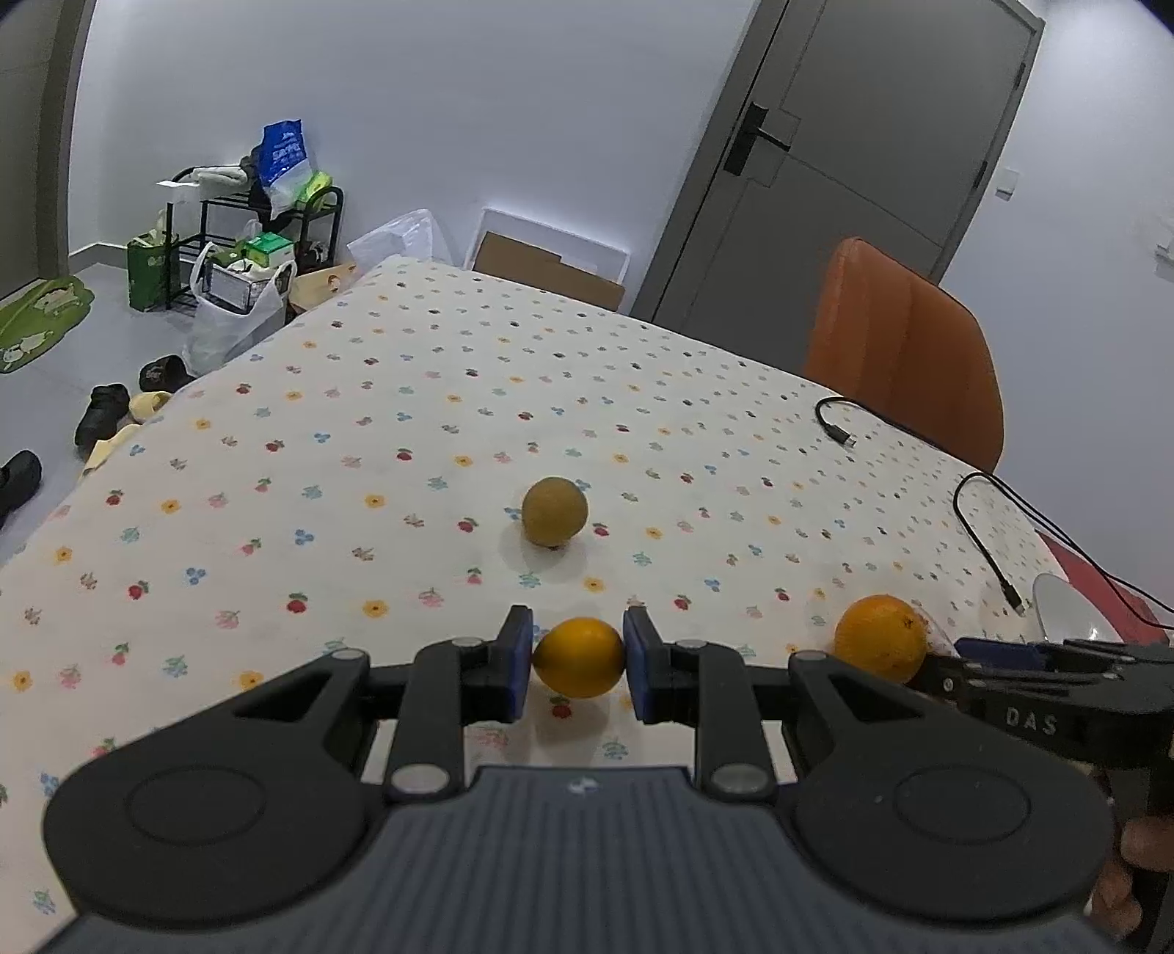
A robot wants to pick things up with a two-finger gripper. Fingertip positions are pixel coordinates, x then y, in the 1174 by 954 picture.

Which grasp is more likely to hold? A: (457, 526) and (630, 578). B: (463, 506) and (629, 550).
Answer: B

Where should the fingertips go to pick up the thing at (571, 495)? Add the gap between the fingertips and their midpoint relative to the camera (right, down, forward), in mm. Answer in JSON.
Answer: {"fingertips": [[516, 488], [589, 564]], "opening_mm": 45, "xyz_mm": [-12, 13, 212]}

